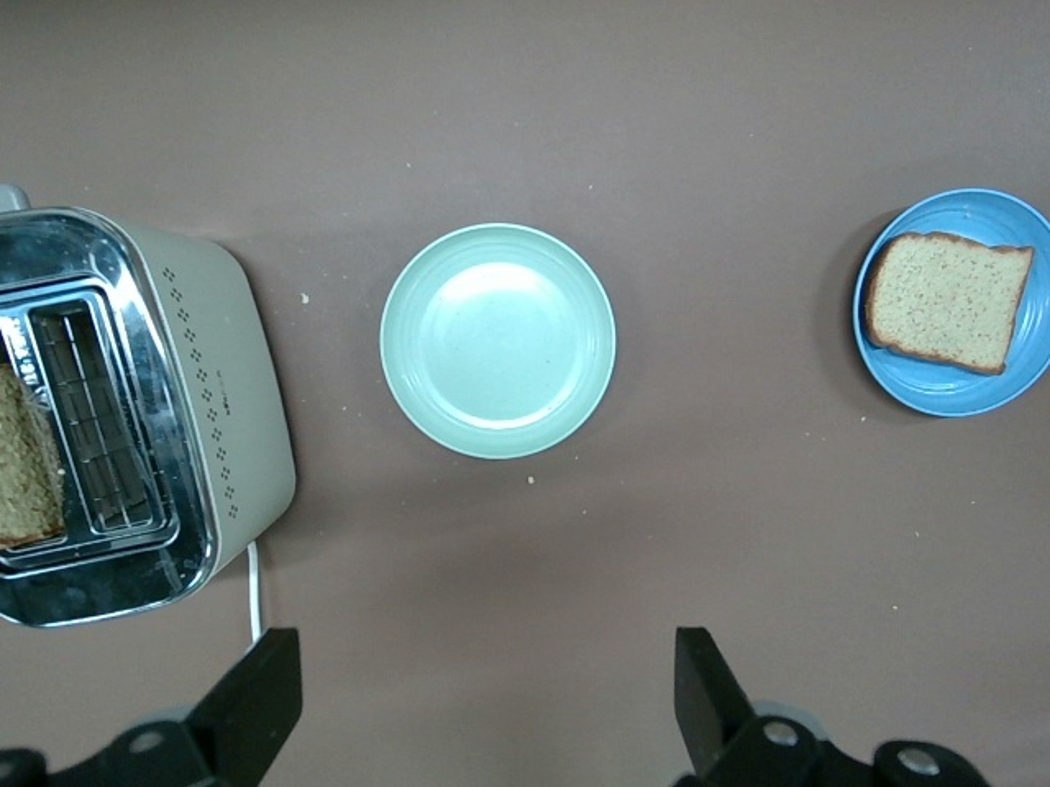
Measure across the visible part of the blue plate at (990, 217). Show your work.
Physical size ≈ 19.7 cm
Opposite edges: (951, 191), (951, 415)
Apparent size = 415 - 191 = 224 px
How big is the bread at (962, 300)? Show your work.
Physical size ≈ 13.4 cm
Opposite edges: (872, 278), (1015, 313)
Apparent size = √((1015 - 872)² + (313 - 278)²) = 147 px
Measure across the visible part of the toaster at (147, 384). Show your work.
Physical size ≈ 23.8 cm
Opposite edges: (147, 228), (147, 609)
Apparent size = 609 - 228 = 381 px
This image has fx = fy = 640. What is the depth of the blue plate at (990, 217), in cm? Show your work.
Depth = focal length × physical size / apparent size = 640 × 19.7 / 224 = 56.3 cm
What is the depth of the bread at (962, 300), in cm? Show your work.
Depth = focal length × physical size / apparent size = 640 × 13.4 / 147 = 58.3 cm
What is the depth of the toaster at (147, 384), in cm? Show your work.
Depth = focal length × physical size / apparent size = 640 × 23.8 / 381 = 40.0 cm
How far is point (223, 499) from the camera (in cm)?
41.0
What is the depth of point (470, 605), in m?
0.592
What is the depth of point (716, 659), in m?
0.132
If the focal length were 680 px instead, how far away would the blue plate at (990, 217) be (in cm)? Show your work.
Depth = focal length × physical size / apparent size = 680 × 19.7 / 224 = 59.8 cm
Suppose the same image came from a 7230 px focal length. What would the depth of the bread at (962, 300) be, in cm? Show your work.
Depth = focal length × physical size / apparent size = 7230 × 13.4 / 147 = 659.1 cm
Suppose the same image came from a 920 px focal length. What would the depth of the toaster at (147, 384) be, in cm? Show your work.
Depth = focal length × physical size / apparent size = 920 × 23.8 / 381 = 57.5 cm
